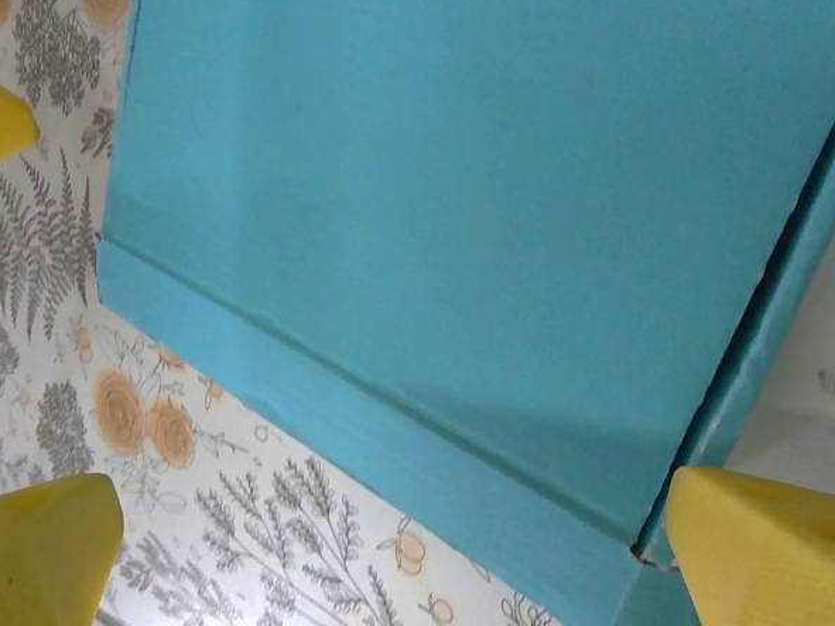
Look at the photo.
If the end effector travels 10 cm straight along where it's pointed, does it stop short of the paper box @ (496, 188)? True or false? false
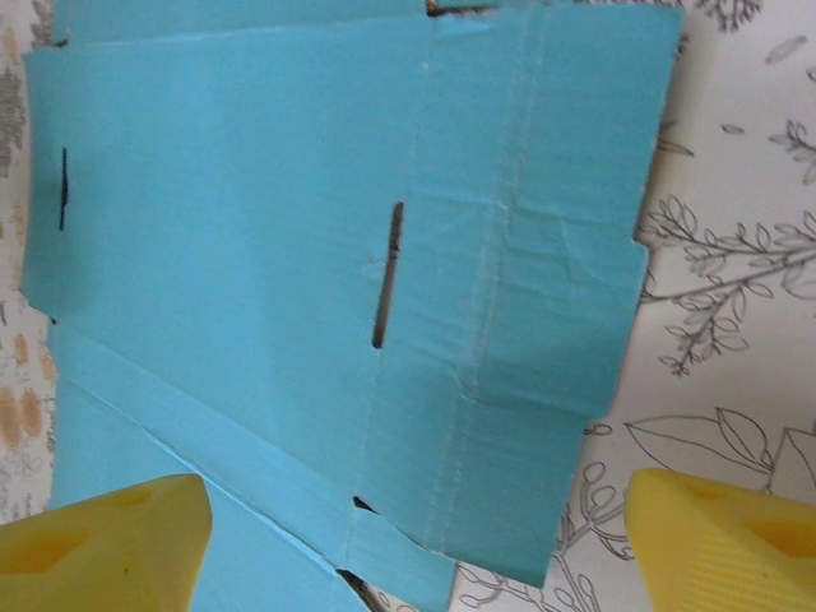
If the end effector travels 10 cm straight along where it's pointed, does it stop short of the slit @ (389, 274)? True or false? false
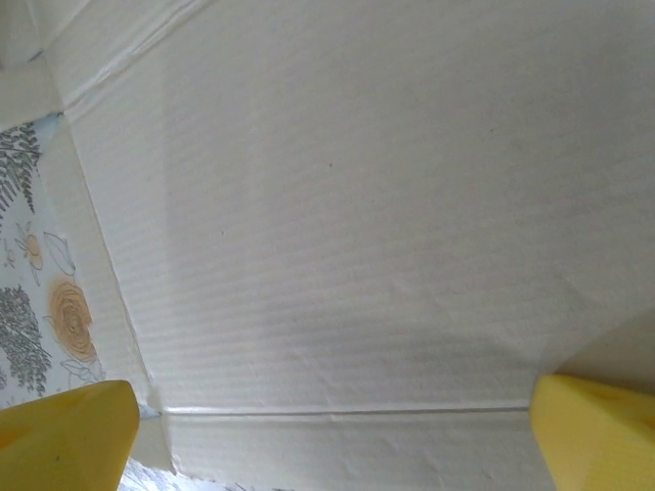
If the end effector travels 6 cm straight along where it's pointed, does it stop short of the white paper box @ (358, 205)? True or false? false
